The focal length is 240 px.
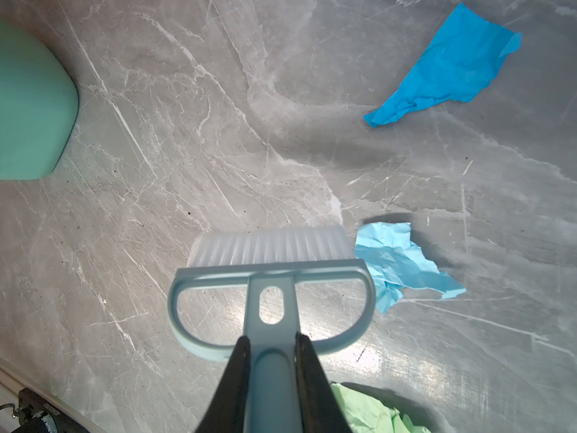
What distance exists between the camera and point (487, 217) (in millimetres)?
197

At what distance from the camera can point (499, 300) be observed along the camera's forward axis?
0.198 meters

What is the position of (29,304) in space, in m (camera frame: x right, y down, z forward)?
(-0.488, 0.155, 0.429)

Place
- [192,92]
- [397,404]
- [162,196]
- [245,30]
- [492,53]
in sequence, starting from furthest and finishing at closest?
1. [162,196]
2. [192,92]
3. [245,30]
4. [397,404]
5. [492,53]

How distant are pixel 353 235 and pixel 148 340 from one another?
307mm

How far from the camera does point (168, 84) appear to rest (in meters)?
0.289

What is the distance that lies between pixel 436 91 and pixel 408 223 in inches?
3.95

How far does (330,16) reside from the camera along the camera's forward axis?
224 millimetres

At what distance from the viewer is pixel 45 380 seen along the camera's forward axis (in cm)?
42.4

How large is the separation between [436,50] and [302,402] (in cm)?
23.7

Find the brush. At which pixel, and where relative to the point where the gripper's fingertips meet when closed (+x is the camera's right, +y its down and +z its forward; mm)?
(269, 270), offset (-2, -24, 20)

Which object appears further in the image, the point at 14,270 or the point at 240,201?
the point at 14,270

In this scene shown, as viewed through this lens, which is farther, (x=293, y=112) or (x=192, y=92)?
(x=192, y=92)

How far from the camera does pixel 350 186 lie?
0.228 m

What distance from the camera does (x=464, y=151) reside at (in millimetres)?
199

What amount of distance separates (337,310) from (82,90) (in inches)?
18.03

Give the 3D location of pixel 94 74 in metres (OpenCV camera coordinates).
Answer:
(-0.285, -0.195, 0.332)

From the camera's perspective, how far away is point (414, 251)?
0.205 meters
